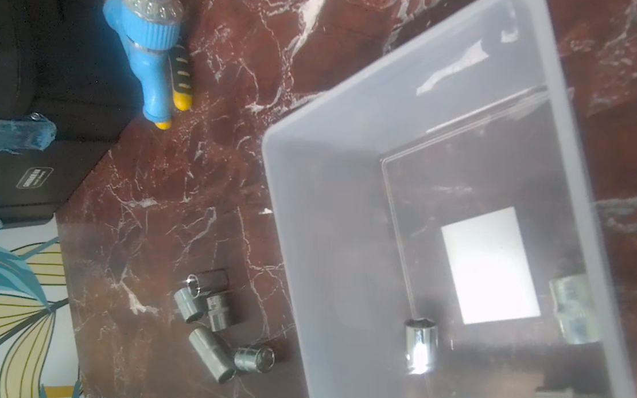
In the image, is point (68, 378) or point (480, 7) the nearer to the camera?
point (480, 7)

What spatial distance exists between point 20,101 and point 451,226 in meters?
0.317

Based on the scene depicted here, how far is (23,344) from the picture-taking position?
1.973 ft

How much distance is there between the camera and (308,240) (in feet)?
0.541

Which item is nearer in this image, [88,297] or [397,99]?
[397,99]

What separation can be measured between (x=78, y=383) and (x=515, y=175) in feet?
2.361

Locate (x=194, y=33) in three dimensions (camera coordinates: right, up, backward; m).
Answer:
(-0.095, 0.119, -0.332)

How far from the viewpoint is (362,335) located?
0.172 metres

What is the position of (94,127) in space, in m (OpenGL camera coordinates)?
(-0.207, 0.060, -0.399)

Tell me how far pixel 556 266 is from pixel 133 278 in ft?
1.367

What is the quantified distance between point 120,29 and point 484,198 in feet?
1.040

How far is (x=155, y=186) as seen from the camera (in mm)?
392

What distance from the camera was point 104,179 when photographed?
1.563ft

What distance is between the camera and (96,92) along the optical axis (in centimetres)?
34.8

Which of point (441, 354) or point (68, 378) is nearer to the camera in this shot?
point (441, 354)

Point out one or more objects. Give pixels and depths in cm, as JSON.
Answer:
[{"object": "white label", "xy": [489, 264], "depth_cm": 16.8}]

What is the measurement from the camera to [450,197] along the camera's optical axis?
182mm

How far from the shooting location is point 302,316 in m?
0.154
